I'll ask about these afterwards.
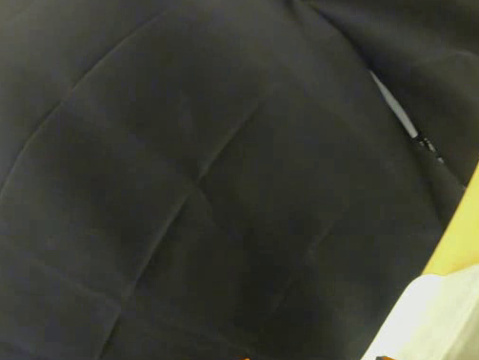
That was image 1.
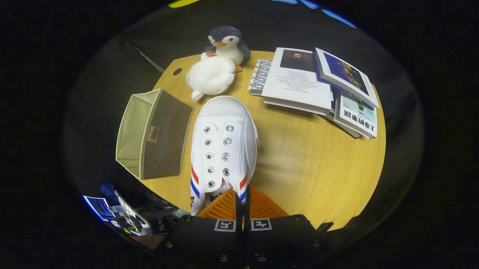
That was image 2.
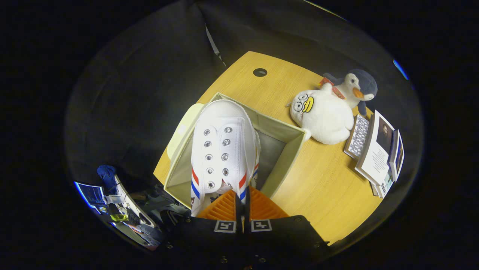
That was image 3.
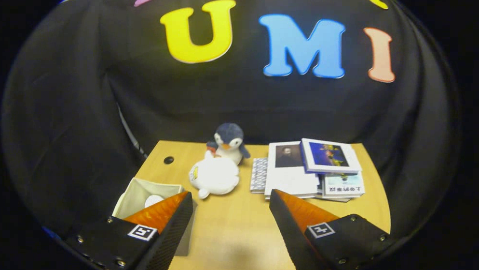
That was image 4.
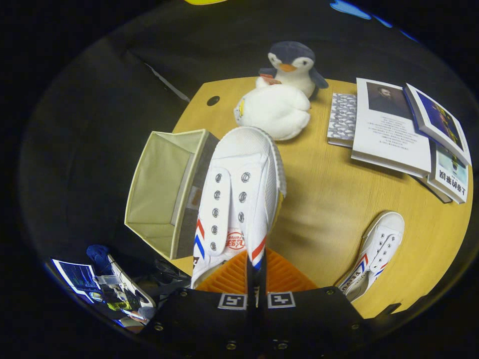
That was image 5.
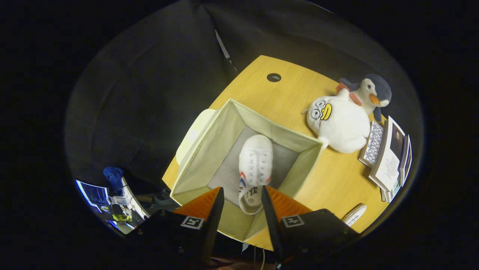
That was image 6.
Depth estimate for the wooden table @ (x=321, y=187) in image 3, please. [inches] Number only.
10.1
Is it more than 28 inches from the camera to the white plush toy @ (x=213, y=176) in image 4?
no
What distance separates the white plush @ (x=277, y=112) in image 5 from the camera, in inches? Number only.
11.4
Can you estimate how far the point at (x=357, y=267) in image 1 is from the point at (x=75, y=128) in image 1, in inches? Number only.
35.8
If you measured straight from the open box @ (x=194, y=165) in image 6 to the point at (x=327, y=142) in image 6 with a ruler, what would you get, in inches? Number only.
11.9
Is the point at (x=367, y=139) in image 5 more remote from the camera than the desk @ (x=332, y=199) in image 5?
no
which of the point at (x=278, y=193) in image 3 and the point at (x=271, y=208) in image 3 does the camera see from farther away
point at (x=278, y=193) in image 3
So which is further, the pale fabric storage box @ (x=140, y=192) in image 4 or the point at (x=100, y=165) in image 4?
point at (x=100, y=165) in image 4
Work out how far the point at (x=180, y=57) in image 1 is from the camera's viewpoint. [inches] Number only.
29.8
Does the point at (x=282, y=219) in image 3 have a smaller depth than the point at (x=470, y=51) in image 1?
yes
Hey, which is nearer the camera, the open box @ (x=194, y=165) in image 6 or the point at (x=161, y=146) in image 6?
open box @ (x=194, y=165) in image 6
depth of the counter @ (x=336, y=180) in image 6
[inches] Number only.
10.5
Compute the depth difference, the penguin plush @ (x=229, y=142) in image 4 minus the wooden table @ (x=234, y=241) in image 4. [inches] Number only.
6.2
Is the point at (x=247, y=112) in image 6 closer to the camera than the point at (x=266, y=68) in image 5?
yes
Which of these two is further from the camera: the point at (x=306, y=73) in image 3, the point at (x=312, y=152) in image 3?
point at (x=306, y=73) in image 3
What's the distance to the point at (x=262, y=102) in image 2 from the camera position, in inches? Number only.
11.8
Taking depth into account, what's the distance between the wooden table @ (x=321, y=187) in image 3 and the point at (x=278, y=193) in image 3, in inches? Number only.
4.9
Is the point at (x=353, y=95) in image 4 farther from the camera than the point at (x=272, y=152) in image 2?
yes
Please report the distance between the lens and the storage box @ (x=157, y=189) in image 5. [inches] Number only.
16.0
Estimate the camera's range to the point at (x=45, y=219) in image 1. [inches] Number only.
26.4
